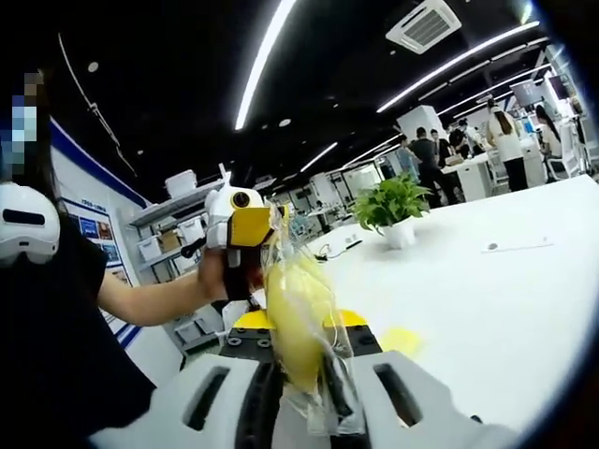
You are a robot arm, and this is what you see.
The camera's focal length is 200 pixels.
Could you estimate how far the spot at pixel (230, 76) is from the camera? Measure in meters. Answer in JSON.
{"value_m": 1.82}
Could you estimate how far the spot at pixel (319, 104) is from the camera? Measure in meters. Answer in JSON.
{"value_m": 3.25}
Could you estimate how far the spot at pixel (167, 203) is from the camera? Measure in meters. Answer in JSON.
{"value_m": 1.90}
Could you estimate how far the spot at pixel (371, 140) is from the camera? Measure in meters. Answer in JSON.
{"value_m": 5.72}
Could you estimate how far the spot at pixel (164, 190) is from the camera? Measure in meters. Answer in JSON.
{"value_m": 3.73}
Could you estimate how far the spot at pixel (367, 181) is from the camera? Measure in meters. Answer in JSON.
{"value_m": 5.58}
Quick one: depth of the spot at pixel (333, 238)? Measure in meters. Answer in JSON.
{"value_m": 1.71}
